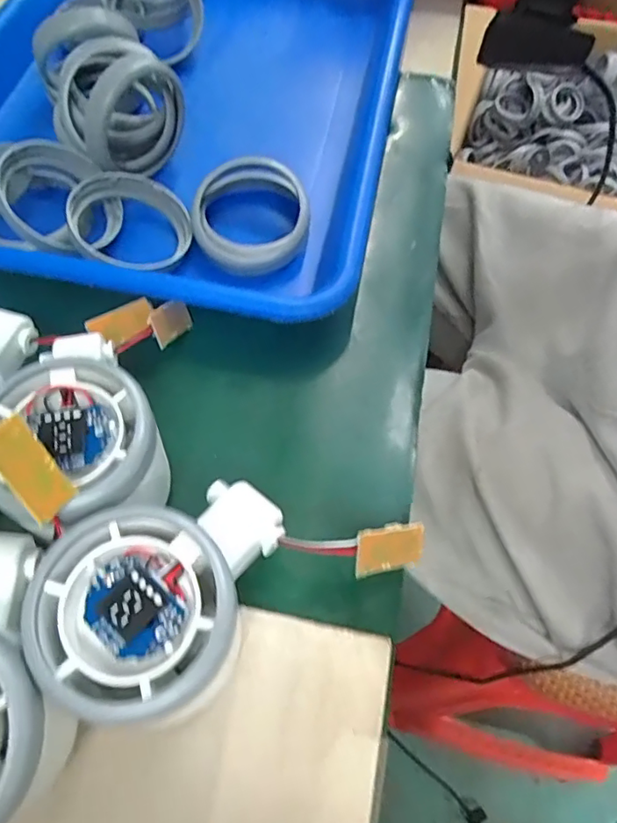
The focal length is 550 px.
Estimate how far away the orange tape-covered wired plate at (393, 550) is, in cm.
19.4
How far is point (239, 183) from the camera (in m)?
0.270
